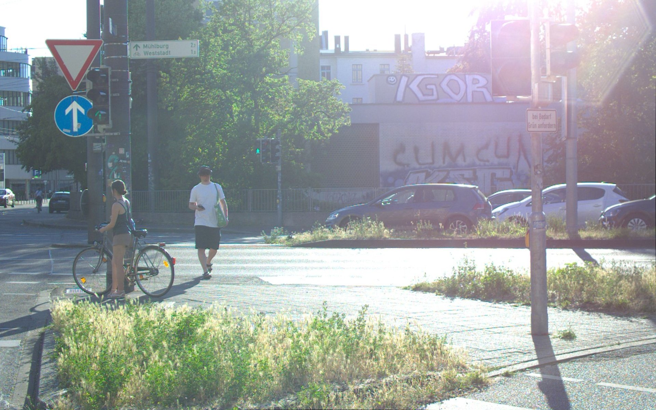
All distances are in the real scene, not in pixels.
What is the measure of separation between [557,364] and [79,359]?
3.98m

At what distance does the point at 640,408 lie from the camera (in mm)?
8145

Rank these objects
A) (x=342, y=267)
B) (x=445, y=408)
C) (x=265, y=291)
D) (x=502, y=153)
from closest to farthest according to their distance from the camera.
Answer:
(x=445, y=408) < (x=265, y=291) < (x=342, y=267) < (x=502, y=153)

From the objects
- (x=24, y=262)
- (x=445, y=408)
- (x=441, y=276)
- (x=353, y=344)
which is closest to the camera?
(x=445, y=408)

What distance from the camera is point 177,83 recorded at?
5060cm

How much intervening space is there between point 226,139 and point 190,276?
84.6ft

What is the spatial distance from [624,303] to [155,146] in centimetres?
3811

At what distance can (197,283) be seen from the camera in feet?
59.7

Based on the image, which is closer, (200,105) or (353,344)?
(353,344)

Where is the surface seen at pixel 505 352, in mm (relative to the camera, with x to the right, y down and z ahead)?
(1625, 1360, 10568)

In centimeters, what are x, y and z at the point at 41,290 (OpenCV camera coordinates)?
(-423, 132, 1741)

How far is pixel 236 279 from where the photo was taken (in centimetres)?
1884

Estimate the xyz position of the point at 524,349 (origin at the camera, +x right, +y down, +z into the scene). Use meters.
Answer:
(1.83, 1.36, 10.79)

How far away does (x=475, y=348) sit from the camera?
428 inches

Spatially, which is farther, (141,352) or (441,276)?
(441,276)

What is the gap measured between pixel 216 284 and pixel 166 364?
10.2m

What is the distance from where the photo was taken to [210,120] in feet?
143

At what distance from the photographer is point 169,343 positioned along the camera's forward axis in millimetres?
9165

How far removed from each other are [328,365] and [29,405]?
2175mm

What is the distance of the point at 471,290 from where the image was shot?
1570 cm

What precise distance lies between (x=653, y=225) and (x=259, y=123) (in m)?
20.7

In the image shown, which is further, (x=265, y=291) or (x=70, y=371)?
(x=265, y=291)

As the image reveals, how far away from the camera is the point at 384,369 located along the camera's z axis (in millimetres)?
8786
